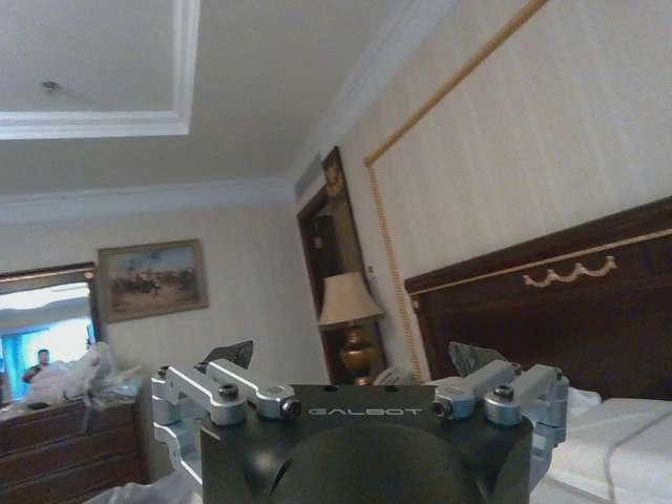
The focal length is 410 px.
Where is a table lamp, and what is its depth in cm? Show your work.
Location: (349, 316)
Opposite edges: (327, 278), (375, 359)
Apparent size = sqrt((375 - 327)**2 + (359 - 278)**2) = 94 px
True size ~ 59.7 cm
Depth = focal length * true size / apparent size = 410 * 59.7 / 94 = 260.4 cm
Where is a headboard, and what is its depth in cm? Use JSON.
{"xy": [546, 316], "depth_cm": 149.9}
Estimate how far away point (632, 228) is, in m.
1.175
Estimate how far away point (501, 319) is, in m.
1.706
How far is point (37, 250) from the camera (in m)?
3.219
